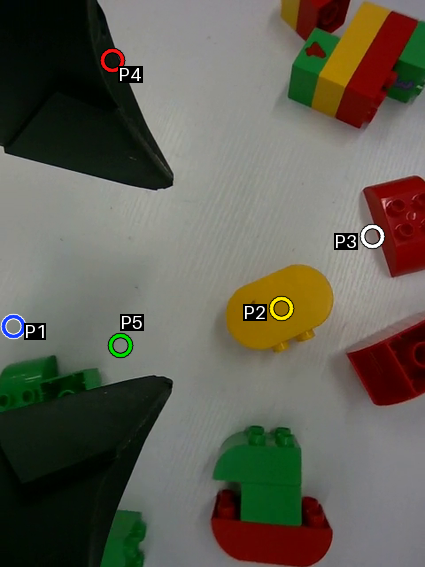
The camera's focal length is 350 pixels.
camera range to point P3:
23 cm
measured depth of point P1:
25 cm
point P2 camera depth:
20 cm
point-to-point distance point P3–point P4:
20 cm
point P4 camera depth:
8 cm
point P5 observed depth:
23 cm
